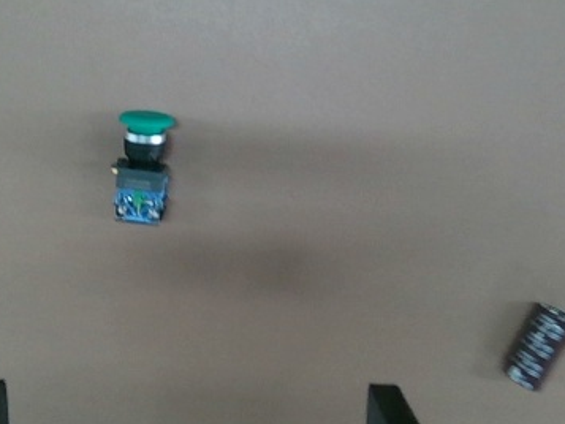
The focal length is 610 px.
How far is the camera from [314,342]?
1.627 feet

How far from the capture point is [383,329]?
496mm

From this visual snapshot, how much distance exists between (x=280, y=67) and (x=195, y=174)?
101mm

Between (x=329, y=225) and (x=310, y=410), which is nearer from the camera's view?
(x=329, y=225)

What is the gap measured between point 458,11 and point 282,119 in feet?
0.474

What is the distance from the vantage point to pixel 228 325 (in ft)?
1.603

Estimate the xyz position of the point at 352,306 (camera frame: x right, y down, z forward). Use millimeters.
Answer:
(53, 73, 489)

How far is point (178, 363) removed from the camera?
0.495 m

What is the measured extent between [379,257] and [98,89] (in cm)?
24.6

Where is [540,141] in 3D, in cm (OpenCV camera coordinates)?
(18.8, -5.2, 46.2)

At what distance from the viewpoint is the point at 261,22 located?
1.407 feet

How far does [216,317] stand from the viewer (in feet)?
1.596

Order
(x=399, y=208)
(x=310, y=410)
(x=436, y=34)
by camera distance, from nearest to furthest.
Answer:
(x=436, y=34), (x=399, y=208), (x=310, y=410)

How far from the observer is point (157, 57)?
0.431 metres

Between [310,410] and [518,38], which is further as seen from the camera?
[310,410]

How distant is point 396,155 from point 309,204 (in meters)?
0.074

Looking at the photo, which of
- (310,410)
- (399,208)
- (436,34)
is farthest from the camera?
(310,410)

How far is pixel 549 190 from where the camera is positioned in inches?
18.58

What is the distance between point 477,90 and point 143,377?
340 millimetres

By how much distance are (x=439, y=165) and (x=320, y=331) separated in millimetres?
158

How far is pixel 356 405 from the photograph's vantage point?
513 millimetres

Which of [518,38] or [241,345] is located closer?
[518,38]

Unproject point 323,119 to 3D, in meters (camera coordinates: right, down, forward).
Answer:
(0.030, -0.068, 0.450)
